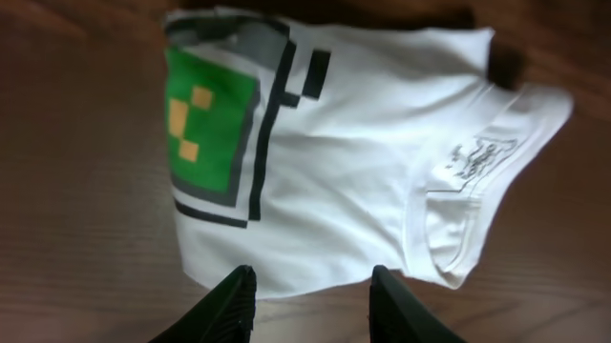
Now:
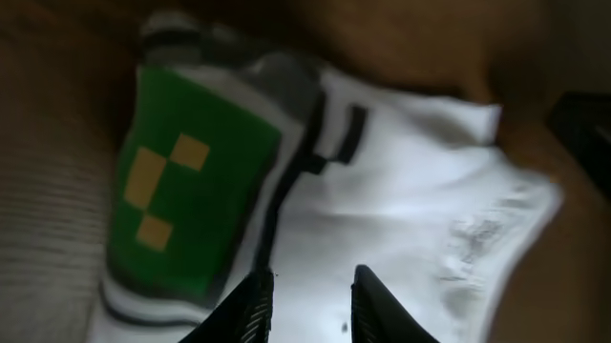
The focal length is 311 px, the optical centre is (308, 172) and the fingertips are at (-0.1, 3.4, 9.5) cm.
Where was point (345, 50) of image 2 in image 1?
[355, 1]
